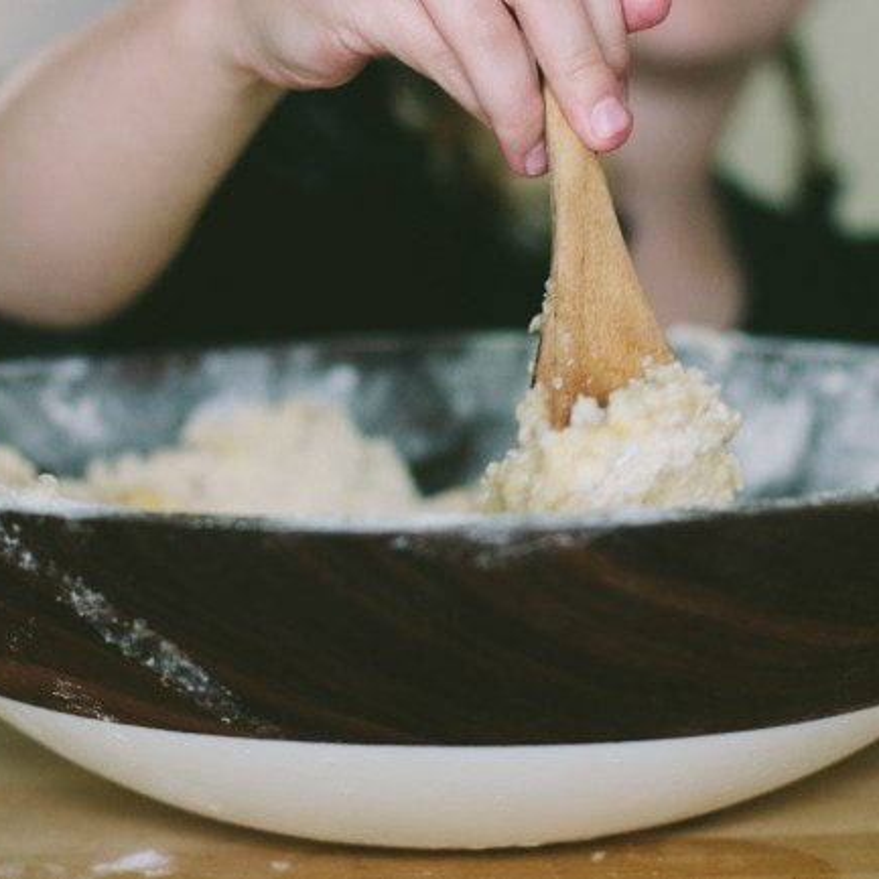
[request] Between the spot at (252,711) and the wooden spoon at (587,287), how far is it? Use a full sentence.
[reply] Taking depth into account, the wooden spoon at (587,287) and the spot at (252,711) are 157 millimeters apart.
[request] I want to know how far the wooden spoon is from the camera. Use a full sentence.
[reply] The wooden spoon appears at a camera distance of 617 millimeters.
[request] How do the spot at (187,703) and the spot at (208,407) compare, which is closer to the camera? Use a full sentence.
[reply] Looking at the spot at (187,703) and the spot at (208,407), the camera sits closer to the spot at (187,703).
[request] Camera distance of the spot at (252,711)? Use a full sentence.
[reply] Looking through the camera, the spot at (252,711) is about 539 millimeters away.
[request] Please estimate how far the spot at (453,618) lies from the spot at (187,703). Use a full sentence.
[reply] The spot at (453,618) and the spot at (187,703) sit about 73 millimeters from each other.
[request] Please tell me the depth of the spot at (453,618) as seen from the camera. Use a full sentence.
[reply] The spot at (453,618) has a depth from the camera of 516 millimeters.
